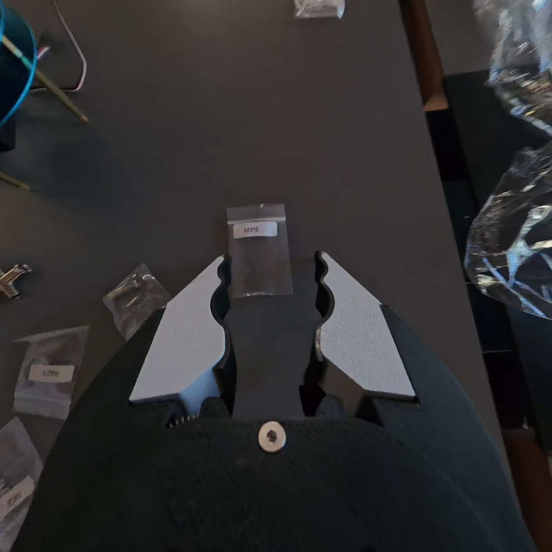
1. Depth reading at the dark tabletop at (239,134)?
17.6 cm
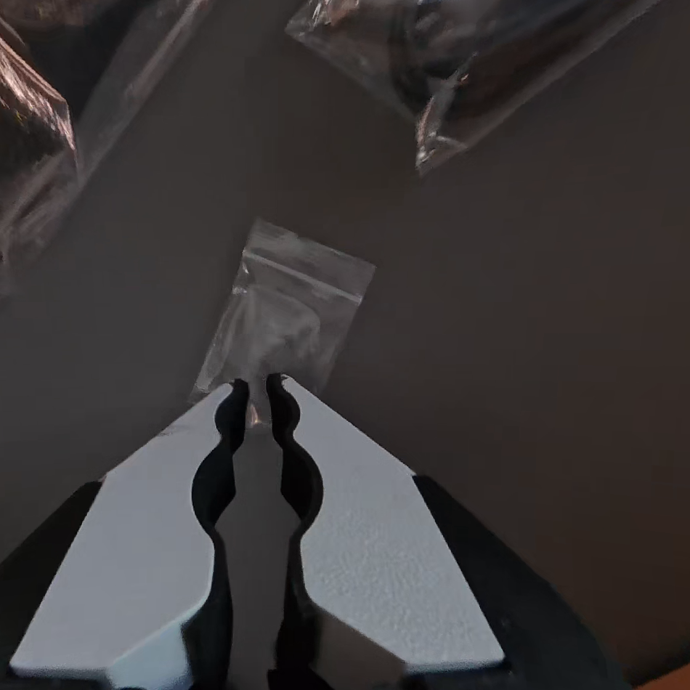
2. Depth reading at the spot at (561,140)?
15.0 cm
